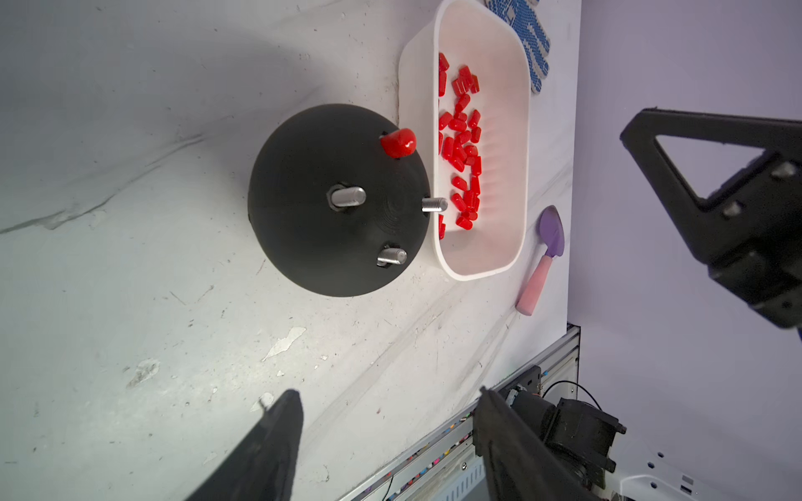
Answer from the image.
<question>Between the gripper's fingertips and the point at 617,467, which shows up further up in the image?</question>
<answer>the gripper's fingertips</answer>
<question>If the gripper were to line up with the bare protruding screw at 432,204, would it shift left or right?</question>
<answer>right</answer>
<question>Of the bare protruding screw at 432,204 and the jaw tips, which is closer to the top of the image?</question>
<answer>the bare protruding screw at 432,204</answer>
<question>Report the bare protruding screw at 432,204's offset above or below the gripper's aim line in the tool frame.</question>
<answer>up 3.3 centimeters</answer>
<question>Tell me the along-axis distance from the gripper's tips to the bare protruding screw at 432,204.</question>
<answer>10.1 centimeters</answer>
